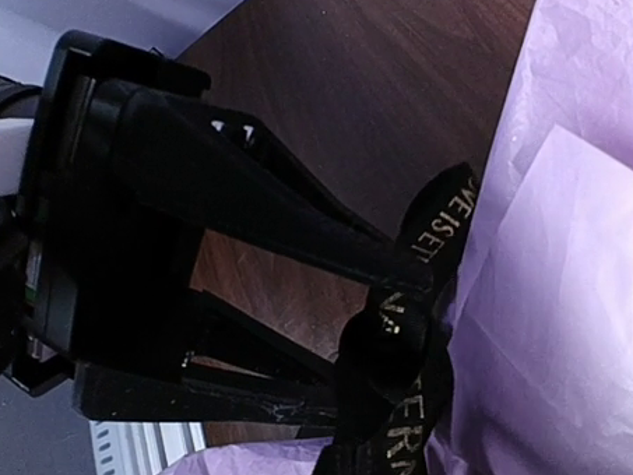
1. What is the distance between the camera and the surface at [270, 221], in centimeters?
9.9
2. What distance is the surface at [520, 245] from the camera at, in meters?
0.097
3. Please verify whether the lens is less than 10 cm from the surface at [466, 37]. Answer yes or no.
No
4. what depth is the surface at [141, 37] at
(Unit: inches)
20.7
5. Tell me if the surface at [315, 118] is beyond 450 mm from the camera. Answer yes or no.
No
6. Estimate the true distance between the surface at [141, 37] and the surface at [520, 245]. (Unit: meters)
0.562
